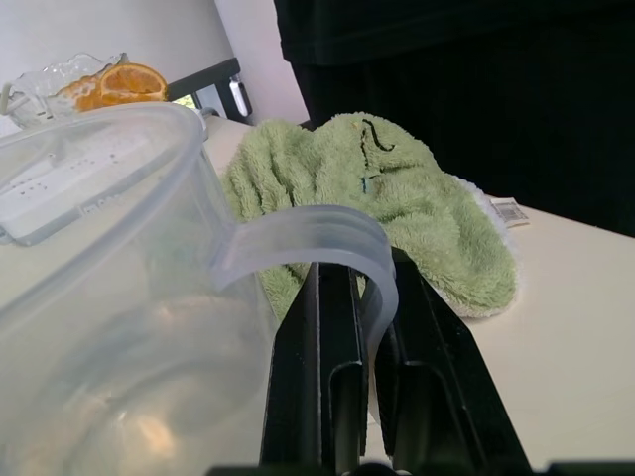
Q: how far between the point at 447,237 and the point at 84,81
(Unit: millimeters) Just the number.
A: 474
Q: If I'm looking through this camera, how far away is the point at 428,257 (millimeters)? Just the number.
A: 167
Q: Work out how far the point at 447,237 is from the camera's viewpoint. (Unit: millimeters) Just the number.
A: 176
Q: What depth would a depth sensor at the camera report for the point at 580,415 (millimeters)? Just the number.
A: 121
Q: what is distance of the point at 516,255 to the camera
(Unit: millimeters) Just the number.
A: 179
Q: From where this photo was taken, how far away is the point at 84,81 (millimeters)? Just the number.
A: 458
Q: Measure the point at 303,151 to the point at 401,138, straight line. (Unit: millimeters) Just the number.
A: 64
